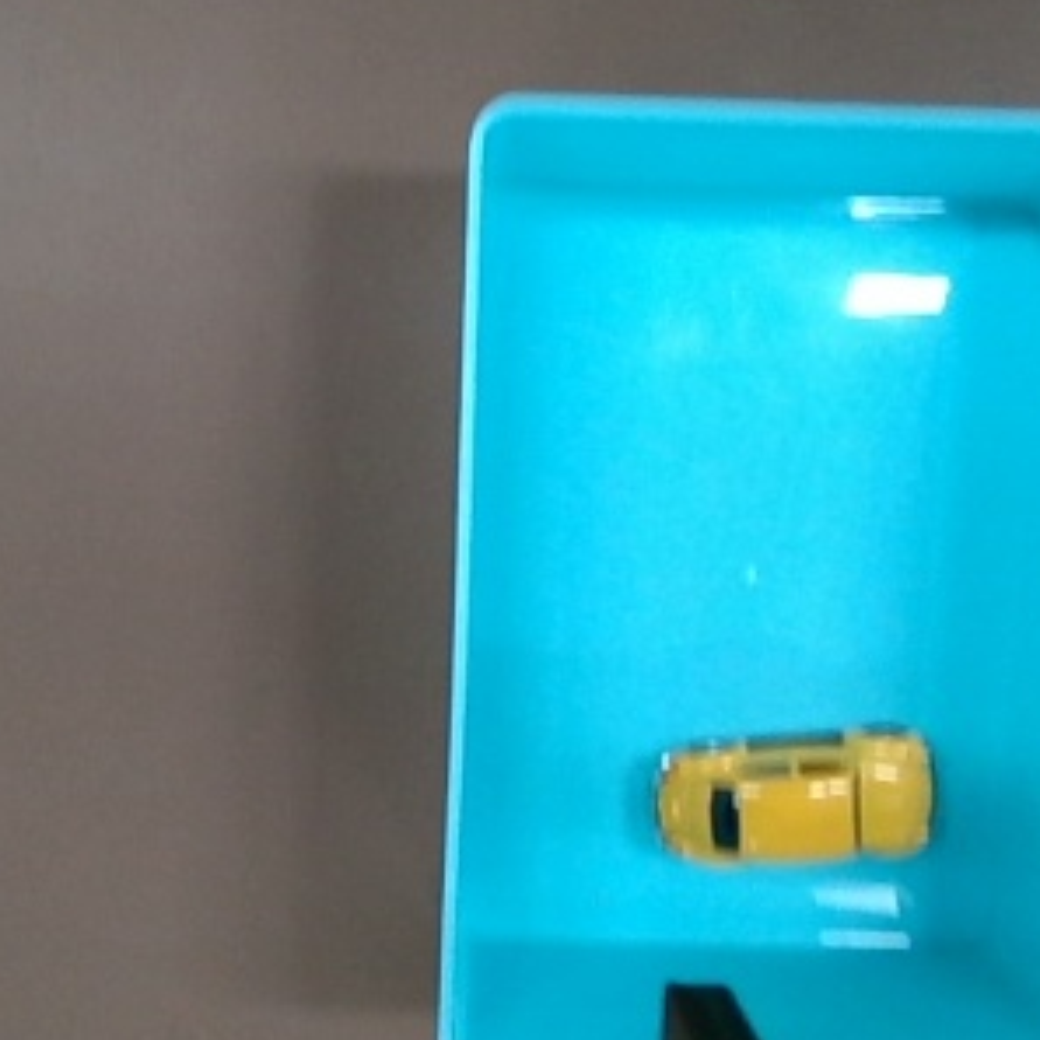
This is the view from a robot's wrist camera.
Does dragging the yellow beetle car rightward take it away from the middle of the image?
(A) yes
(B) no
(A)
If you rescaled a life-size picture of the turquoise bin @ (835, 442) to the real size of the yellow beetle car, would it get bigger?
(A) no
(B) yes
(A)
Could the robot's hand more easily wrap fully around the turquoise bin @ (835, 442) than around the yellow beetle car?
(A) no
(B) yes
(A)
